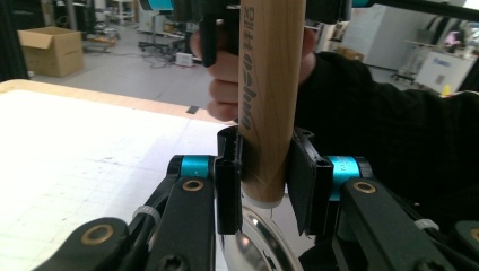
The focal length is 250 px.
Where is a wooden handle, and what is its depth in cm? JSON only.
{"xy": [271, 24], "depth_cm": 7.0}
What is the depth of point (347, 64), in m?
0.280
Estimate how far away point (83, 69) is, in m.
2.492
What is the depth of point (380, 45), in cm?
412.7
